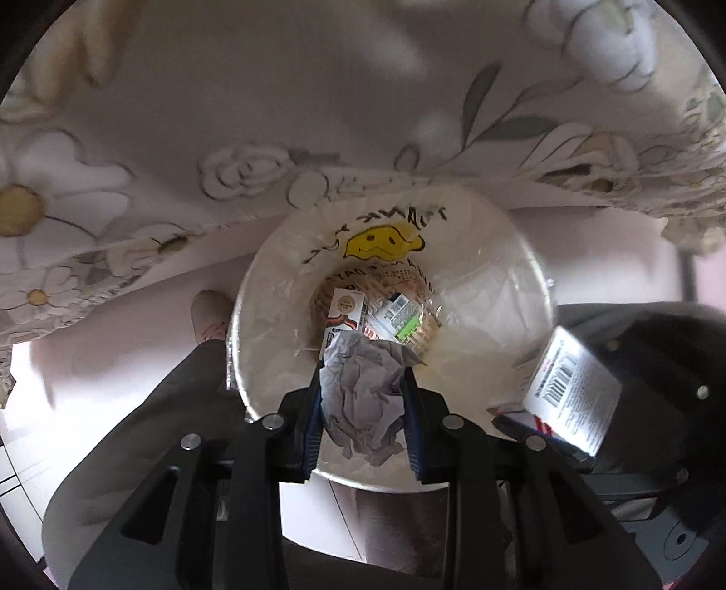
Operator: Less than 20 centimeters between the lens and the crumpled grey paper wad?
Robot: Yes
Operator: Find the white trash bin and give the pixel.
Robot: column 499, row 291
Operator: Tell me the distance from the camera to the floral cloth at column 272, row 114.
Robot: 4.7 centimeters
